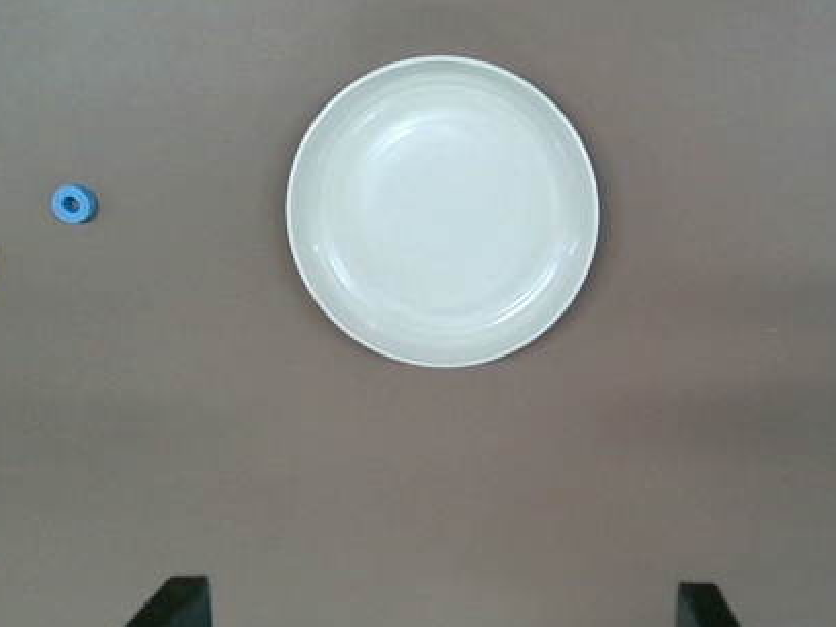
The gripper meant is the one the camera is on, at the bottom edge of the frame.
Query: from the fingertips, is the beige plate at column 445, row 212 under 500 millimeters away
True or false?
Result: true
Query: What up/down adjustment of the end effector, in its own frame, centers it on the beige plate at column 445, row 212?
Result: 82 millimeters up
